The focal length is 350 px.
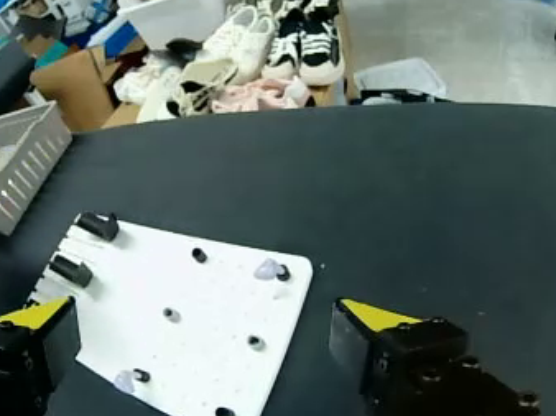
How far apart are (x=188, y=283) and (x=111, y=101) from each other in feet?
4.786

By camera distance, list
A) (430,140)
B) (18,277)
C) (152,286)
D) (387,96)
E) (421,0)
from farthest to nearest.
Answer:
(421,0) → (387,96) → (18,277) → (430,140) → (152,286)

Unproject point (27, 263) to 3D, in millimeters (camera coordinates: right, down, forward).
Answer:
(-328, 84, 371)

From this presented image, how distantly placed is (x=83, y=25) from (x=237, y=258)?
11.897 feet

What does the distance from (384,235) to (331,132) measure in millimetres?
142

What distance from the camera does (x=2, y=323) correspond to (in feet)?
0.210

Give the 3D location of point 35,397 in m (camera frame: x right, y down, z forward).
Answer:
(-0.054, 0.048, 0.059)

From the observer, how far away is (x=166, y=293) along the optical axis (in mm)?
295

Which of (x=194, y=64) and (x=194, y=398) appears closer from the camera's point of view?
(x=194, y=398)

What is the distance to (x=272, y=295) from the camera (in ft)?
0.900

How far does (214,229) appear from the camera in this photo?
1.106 feet

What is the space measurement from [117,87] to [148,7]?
1.073 ft

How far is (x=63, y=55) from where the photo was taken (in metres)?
2.550

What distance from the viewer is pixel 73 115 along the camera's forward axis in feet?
4.837

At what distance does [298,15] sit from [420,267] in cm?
87.9

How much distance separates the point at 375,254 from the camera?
282 millimetres

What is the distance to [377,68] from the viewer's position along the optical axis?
5.247ft

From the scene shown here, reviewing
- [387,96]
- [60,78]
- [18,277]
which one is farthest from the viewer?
[60,78]

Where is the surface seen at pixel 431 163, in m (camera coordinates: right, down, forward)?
(0.154, -0.040, 0.318)

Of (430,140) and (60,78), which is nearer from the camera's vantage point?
(430,140)

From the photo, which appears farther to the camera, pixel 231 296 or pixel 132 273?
pixel 132 273

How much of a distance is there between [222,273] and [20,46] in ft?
5.029

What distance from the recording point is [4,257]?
39.2 cm
